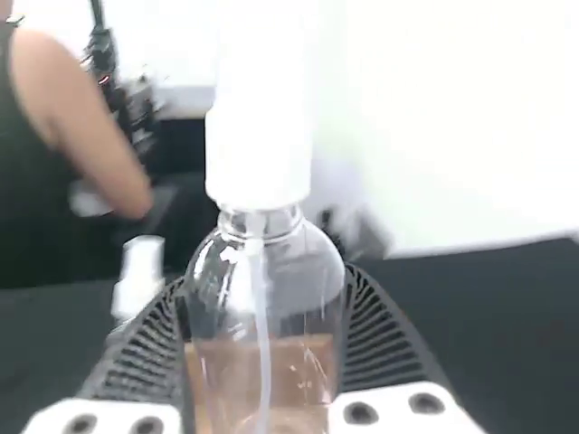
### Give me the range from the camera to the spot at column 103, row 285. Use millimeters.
Roughly 424 millimeters from the viewpoint.

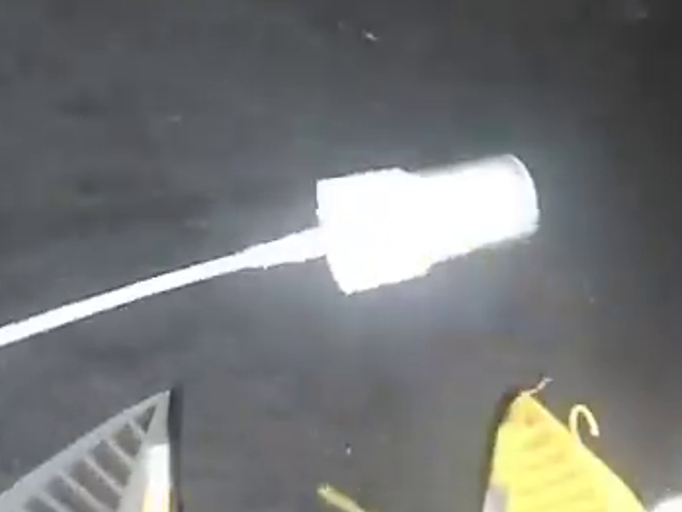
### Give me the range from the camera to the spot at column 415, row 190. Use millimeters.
Roughly 198 millimeters from the viewpoint.

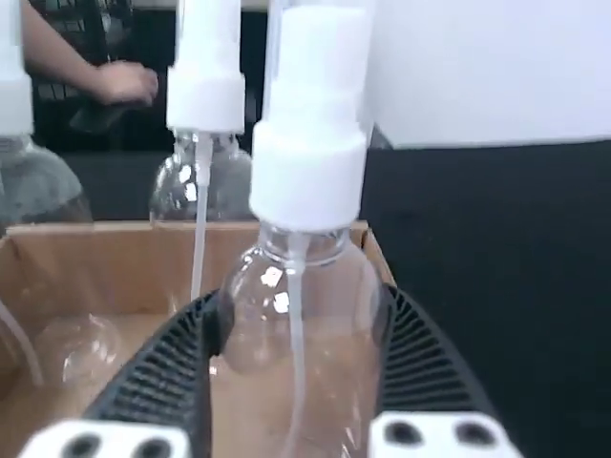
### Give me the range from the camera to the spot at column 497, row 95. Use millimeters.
Roughly 739 millimeters from the viewpoint.

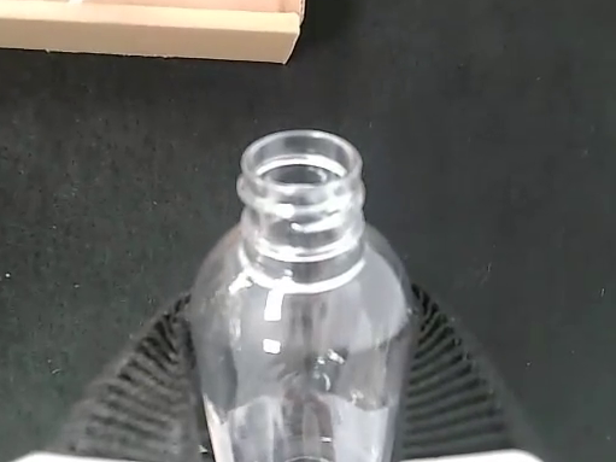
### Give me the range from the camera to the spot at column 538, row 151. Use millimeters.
Roughly 268 millimeters from the viewpoint.

